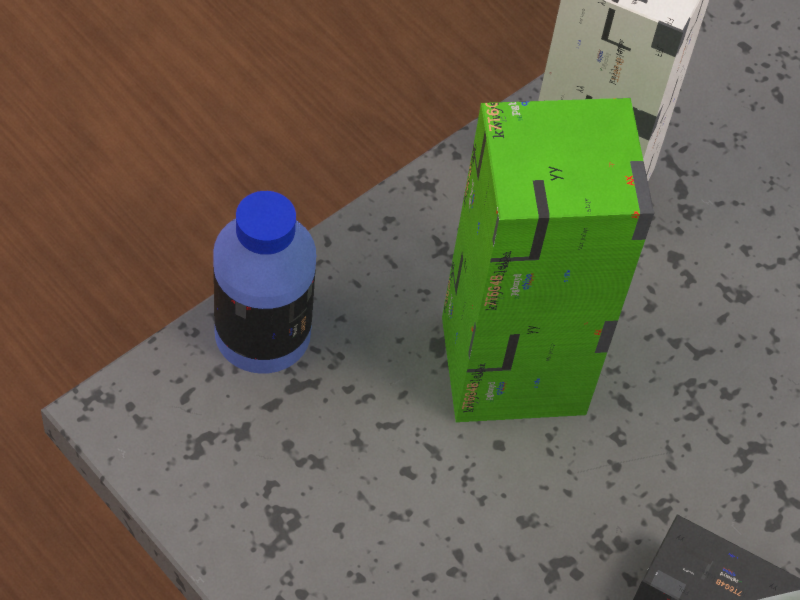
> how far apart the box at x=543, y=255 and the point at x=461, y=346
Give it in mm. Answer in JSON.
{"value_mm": 117}
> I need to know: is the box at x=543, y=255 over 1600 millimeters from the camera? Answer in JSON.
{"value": false}
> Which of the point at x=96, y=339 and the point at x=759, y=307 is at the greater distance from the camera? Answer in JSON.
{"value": "point at x=96, y=339"}
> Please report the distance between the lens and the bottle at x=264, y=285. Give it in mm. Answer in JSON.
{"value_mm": 964}
